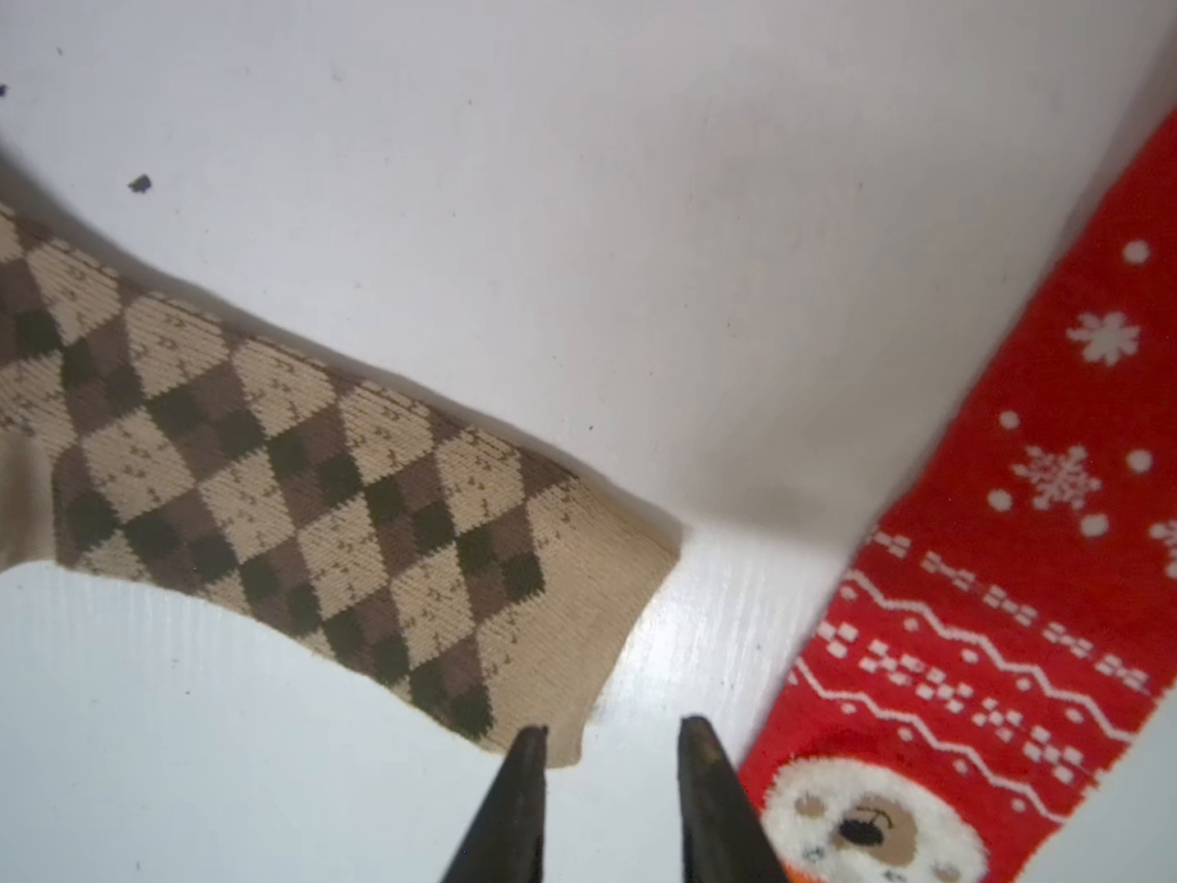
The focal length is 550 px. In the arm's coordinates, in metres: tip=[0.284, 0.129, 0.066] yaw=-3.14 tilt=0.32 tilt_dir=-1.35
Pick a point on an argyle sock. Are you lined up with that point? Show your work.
Argyle sock: at (279, 482)
Where the gripper would land: (609, 610)
Gap right in the picture ≈ -0.093 m
Gap up in the picture ≈ 0.032 m
Picture right, in the arm's axes = (cos(yaw), sin(yaw)) = (cos(-3.14), sin(-3.14)) = (-1.000, -0.002)
Picture up, in the arm's axes = (-sin(yaw), cos(yaw)) = (0.002, -1.000)
Move = gap right * picture right + gap up * picture up = -0.093 * (-1.000, -0.002) + 0.032 * (0.002, -1.000) = (0.093, -0.032) m
New position = tip + move = (0.284, 0.129) + (0.093, -0.032) = (0.377, 0.097) m
Length of the move = sqrt(0.093^2 + (-0.032)^2) = 0.098 m
Lined up (within 0.02 m)? 0.098 >= 0.02, so no
